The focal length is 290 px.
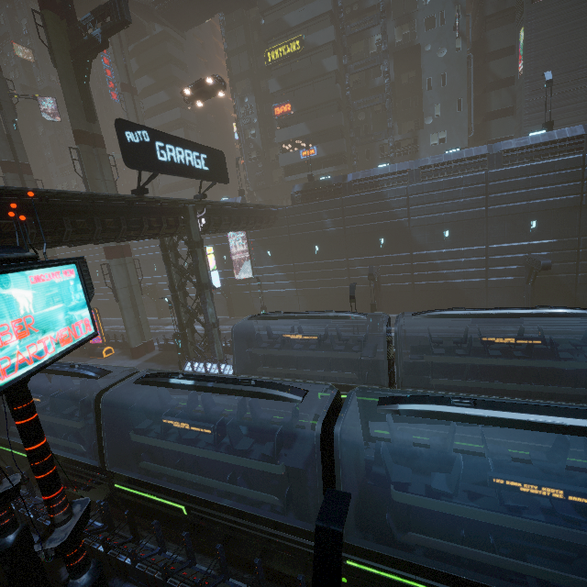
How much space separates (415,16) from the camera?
108 ft

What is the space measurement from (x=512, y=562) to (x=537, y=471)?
79.3 inches

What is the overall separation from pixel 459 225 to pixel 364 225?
8.04 meters

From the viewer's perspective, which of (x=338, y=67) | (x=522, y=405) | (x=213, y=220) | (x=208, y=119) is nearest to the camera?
(x=522, y=405)

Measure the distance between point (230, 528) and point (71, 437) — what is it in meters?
8.26

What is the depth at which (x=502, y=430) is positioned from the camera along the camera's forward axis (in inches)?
449

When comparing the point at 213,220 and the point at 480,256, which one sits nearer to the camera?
the point at 213,220

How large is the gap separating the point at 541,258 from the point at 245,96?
1578 inches

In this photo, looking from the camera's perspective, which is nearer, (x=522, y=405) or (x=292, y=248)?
(x=522, y=405)

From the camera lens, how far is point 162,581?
784cm

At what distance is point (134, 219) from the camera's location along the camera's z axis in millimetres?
15641

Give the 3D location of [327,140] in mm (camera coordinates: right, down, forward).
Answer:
(4347, -19300, 37094)

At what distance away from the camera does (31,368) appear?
4.04m

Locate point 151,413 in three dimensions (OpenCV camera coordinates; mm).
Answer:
(-5718, 4830, 11844)

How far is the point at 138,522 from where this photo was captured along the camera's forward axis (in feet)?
37.8

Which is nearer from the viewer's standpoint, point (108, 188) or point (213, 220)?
point (213, 220)

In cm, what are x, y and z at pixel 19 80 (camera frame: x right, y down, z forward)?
(-5355, -4171, 5741)

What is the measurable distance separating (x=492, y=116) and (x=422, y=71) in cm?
960

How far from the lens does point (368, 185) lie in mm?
27688

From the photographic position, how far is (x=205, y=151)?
1750 cm

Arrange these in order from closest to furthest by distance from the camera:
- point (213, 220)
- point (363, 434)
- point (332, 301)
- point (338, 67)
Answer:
point (363, 434), point (213, 220), point (332, 301), point (338, 67)

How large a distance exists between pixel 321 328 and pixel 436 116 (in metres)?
28.7

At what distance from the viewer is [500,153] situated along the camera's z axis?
920 inches
